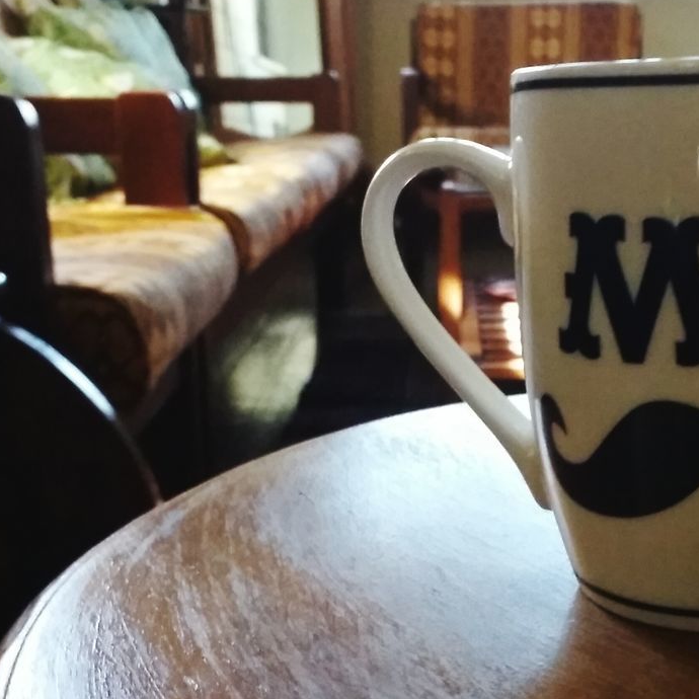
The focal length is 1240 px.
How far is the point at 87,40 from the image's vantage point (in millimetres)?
2269

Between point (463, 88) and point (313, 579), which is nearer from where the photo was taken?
point (313, 579)

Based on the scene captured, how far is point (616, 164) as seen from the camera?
29 centimetres

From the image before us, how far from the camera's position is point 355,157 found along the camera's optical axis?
3104mm

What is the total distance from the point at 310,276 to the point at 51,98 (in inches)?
57.3

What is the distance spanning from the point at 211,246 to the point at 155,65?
4.32 feet

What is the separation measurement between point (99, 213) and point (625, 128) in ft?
4.49

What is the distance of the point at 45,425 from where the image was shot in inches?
31.0

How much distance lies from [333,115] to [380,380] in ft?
2.99

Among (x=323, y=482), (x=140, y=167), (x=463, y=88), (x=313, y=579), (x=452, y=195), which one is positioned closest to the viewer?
(x=313, y=579)

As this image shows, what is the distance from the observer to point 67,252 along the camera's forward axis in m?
1.28

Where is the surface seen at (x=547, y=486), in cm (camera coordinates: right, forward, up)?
(5, 34, -4)

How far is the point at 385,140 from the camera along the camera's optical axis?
4156mm

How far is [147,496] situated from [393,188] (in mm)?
458

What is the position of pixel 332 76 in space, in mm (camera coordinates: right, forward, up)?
(-36, 2878, 613)

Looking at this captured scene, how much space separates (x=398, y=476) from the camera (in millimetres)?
450

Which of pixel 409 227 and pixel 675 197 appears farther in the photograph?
pixel 409 227

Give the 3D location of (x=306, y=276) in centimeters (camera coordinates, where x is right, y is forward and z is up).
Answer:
(-9, 270, 16)

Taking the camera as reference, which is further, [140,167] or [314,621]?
[140,167]

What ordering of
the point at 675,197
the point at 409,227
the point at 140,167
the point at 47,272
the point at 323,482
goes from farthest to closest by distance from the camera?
the point at 409,227 → the point at 140,167 → the point at 47,272 → the point at 323,482 → the point at 675,197

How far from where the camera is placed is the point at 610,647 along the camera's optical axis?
0.99ft

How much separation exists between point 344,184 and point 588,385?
2699 millimetres

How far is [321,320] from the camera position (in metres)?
2.96
